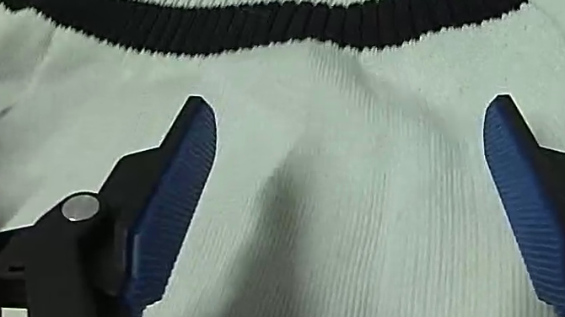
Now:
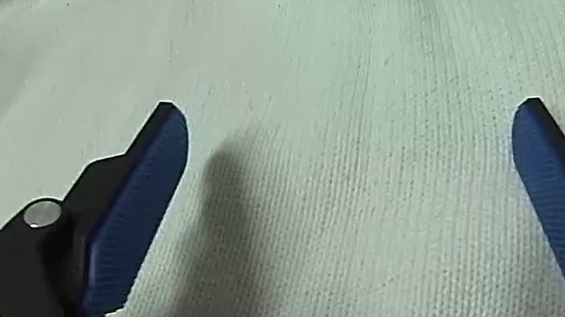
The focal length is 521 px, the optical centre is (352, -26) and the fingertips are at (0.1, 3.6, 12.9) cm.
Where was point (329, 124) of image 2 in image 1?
[345, 287]
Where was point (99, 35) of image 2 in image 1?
[91, 143]
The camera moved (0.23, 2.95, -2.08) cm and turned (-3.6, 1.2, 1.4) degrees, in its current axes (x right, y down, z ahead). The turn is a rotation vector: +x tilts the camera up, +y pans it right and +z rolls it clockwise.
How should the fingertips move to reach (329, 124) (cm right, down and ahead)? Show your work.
Same point in image 1: (345, 287)
Lens distortion: too large to triangulate
Depth by eye: about 13.3 cm
Right of the camera: about -0.6 cm
Down from the camera: about 4.0 cm
From the fingertips = (right, down, depth) - fingertips = (-0.6, 4.0, 13.3) - (0.1, 3.6, 12.9) = (-0.7, 0.4, 0.4) cm
Between the fingers? yes
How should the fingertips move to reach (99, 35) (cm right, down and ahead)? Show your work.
Same point in image 1: (91, 143)
Lens distortion: too large to triangulate
Depth by eye: about 18.5 cm
Right of the camera: about -9.8 cm
Down from the camera: about 2.4 cm
From the fingertips = (right, down, depth) - fingertips = (-9.8, 2.4, 18.5) - (0.1, 3.6, 12.9) = (-9.9, -1.2, 5.6) cm
Between the fingers? no
